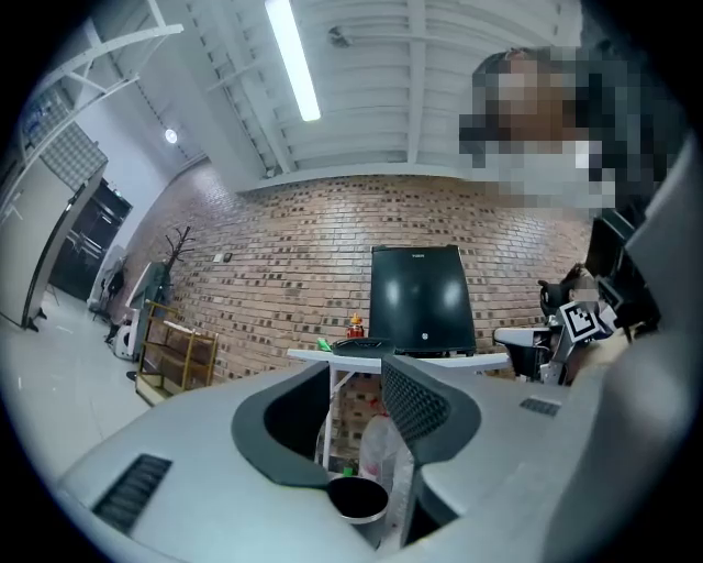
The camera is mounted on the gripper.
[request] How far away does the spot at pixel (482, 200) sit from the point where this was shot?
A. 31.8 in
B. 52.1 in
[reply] B.
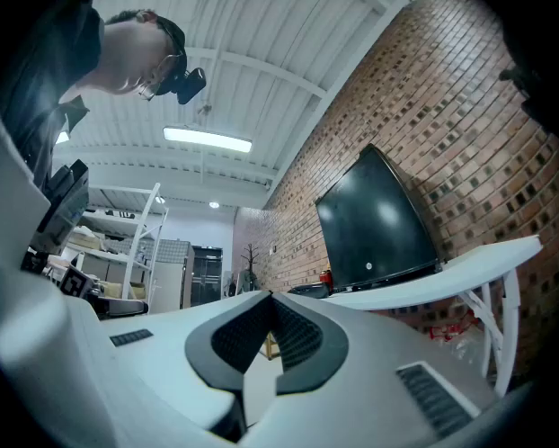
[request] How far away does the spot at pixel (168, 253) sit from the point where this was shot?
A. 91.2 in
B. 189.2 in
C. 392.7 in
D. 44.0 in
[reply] A.
